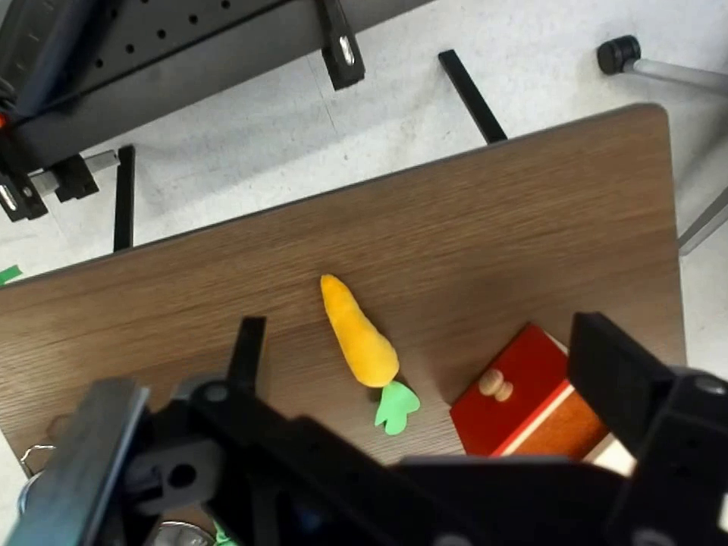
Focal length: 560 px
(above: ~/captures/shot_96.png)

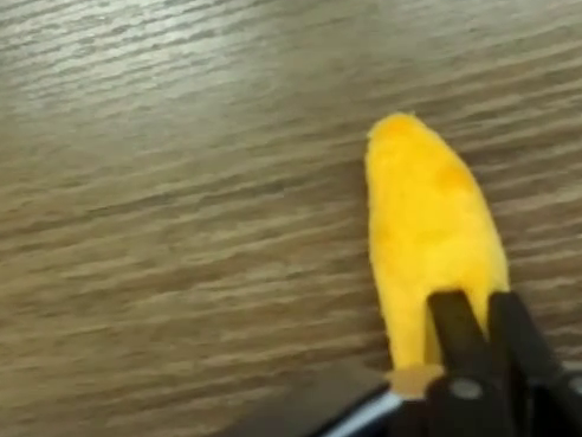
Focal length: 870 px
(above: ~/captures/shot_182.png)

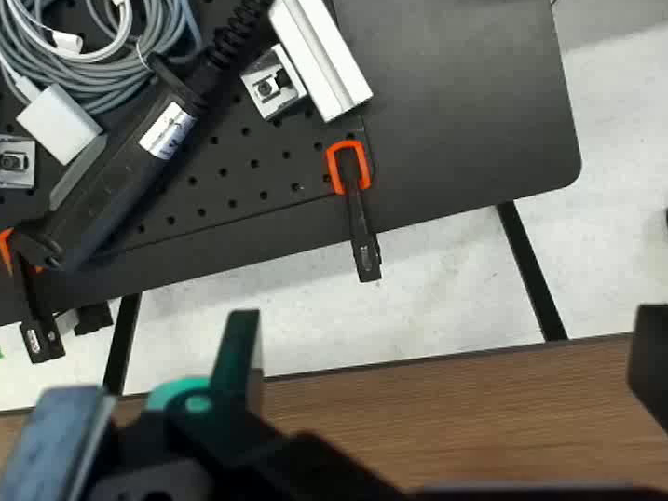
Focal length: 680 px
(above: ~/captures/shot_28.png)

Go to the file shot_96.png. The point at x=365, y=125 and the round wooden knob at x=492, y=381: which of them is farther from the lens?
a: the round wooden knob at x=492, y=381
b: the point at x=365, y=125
b
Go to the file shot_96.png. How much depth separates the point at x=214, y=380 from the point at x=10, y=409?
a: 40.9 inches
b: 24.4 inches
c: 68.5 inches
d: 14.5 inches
d
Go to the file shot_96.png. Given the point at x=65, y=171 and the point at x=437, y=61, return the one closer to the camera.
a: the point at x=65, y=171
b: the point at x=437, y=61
a
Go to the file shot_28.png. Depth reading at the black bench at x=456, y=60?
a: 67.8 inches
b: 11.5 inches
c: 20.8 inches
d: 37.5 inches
c
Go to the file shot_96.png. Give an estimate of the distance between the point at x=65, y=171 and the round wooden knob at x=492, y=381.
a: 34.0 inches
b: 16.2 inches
b
